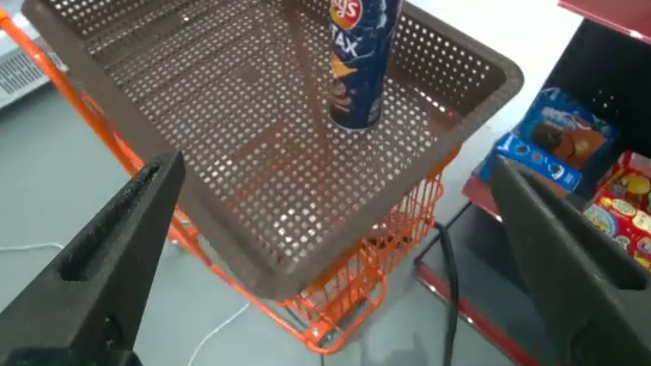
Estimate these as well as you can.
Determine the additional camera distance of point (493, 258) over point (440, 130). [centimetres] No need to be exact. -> 67 cm.
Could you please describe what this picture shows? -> A gripper's two dark fingers frame a brown perforated basket on an orange wire cart, with a blue cylindrical can standing in the basket and colourful snack packages on a dark shelf to the right.
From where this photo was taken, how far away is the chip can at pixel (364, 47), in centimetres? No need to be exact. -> 37 cm.
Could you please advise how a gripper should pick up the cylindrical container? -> Grip its sides gently, keeping it upright.
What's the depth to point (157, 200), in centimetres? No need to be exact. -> 10 cm.
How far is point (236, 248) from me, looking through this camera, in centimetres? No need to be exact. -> 33 cm.
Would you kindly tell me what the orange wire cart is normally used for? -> Carrying goods while shopping.
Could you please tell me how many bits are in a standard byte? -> Eight bits.
